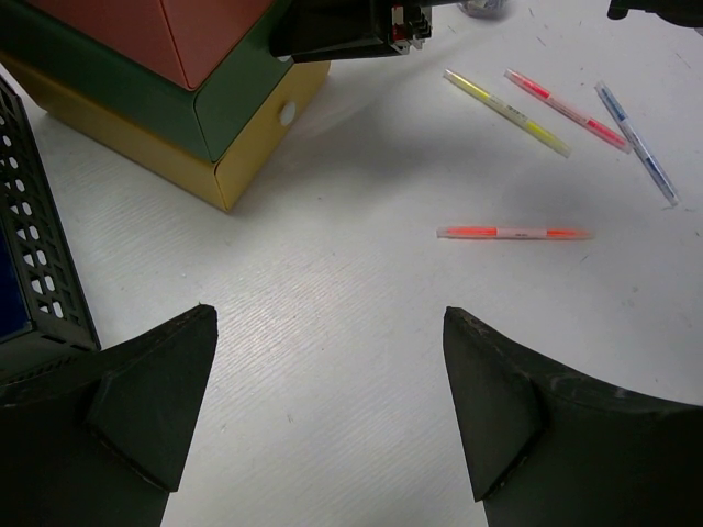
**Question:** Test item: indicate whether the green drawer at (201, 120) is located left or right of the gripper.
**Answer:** Left.

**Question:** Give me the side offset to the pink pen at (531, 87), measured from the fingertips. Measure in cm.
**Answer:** Right: 20.3cm.

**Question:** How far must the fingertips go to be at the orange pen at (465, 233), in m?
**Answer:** 0.271m.

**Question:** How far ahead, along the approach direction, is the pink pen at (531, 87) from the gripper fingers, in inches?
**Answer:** 14.1in.

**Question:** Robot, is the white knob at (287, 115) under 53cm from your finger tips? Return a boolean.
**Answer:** True

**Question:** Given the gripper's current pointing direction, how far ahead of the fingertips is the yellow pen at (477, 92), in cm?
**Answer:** 34.2cm.

